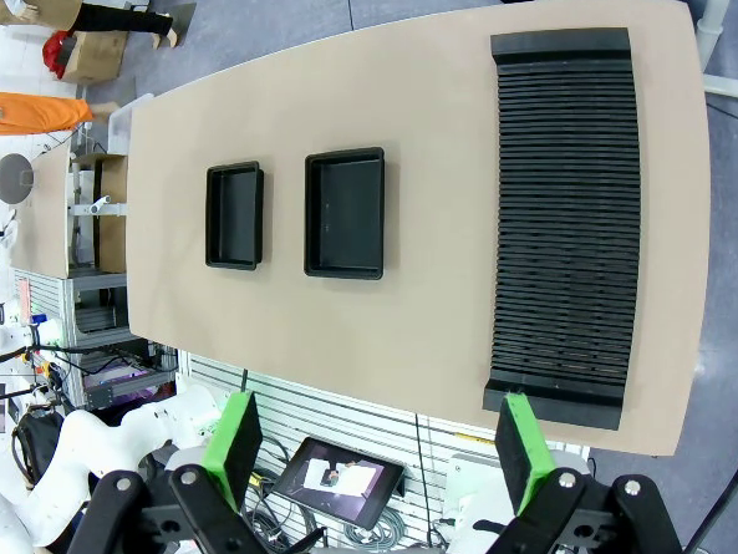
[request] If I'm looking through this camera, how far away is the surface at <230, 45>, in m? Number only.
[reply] 1.983
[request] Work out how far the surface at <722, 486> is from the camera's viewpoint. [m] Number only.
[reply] 1.052
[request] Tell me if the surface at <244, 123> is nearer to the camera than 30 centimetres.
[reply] No
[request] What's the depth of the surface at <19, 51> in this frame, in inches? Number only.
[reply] 93.6
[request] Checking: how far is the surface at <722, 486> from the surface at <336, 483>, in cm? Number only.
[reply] 133.5
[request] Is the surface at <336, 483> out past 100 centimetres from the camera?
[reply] No
